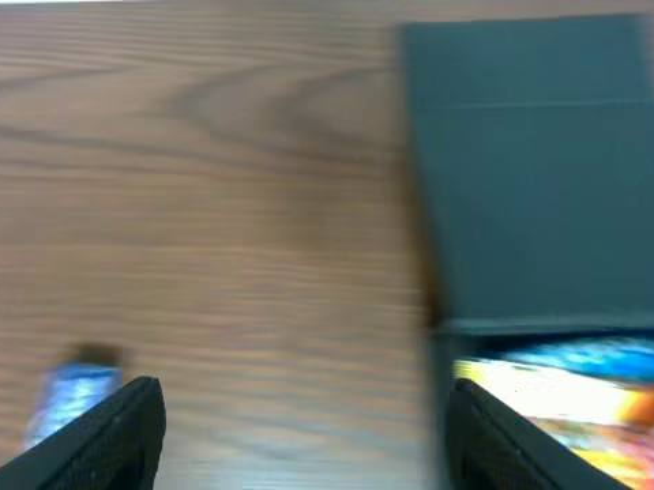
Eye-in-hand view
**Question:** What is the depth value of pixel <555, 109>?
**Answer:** 33.9 cm

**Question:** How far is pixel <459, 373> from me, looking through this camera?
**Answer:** 25.0 cm

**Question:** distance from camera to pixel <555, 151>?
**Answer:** 30.8 cm

